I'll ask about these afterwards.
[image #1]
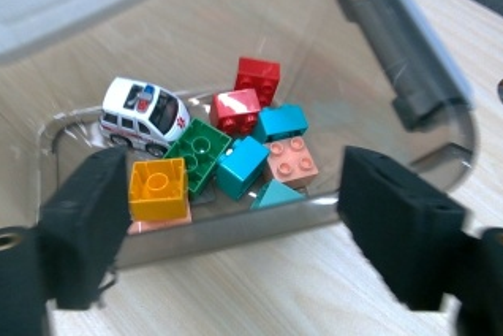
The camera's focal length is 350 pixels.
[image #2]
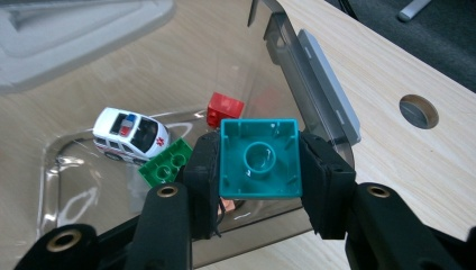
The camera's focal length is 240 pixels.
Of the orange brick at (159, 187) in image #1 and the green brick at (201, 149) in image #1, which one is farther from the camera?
The green brick is more distant.
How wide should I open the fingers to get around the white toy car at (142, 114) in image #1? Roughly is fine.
About 59 millimeters.
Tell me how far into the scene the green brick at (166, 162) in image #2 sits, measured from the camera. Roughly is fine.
Estimated at 217 millimeters.
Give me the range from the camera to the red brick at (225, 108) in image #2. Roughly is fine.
Depth: 231 millimeters.
